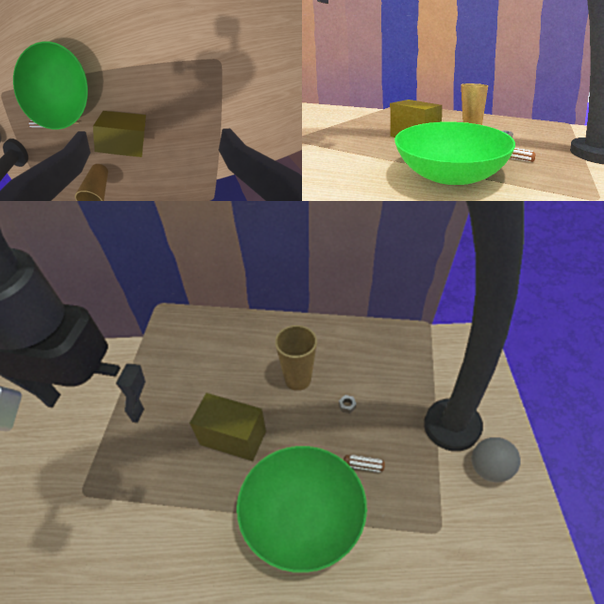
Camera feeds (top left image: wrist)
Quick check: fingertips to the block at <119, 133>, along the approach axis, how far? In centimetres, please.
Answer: About 18.4cm along the axis.
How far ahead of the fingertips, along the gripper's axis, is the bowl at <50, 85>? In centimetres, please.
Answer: Roughly 25.6cm ahead of the tips.
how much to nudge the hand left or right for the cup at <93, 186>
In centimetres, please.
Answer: For the cup at <93, 186>: 13.1cm to the left.
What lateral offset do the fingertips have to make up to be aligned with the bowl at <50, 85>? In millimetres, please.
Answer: 225mm to the left, more or less.
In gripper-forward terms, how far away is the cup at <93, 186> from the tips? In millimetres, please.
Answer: The cup at <93, 186>: 171mm.
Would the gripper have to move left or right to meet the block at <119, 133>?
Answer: Hmm, left.
